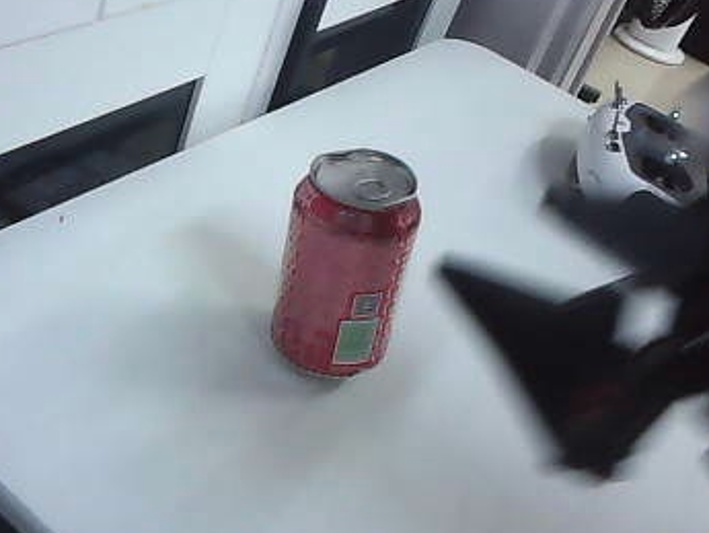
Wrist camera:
Query: distance camera the spot at pixel (27, 233)
Answer in centimetres. Digits only.
Result: 51.9
Query: Say which is more distant from the camera: the spot at pixel (420, 44) or the spot at pixel (338, 400).
Result: spot at pixel (420, 44)
Query: For the log: distance between the spot at pixel (420, 44) and the spot at pixel (27, 233) in centimetres? Digits only.
Result: 55.0
Query: distance from camera to the spot at pixel (580, 202) in centimetres? Digits only.
Result: 39.3
Query: From the camera, how far is the spot at pixel (163, 38) in centimetres? Digits only.
Result: 55.7
Query: The spot at pixel (338, 400) is how far from the spot at pixel (580, 202) in centimetres? Digits only.
Result: 18.0
Query: What distance is there between the spot at pixel (163, 38) and the spot at pixel (58, 190) in centimetres? Digits only.
Result: 11.4
Query: How far away does the spot at pixel (58, 190) sit from the point where this was shot in centimetres? Digits only.
Result: 56.5
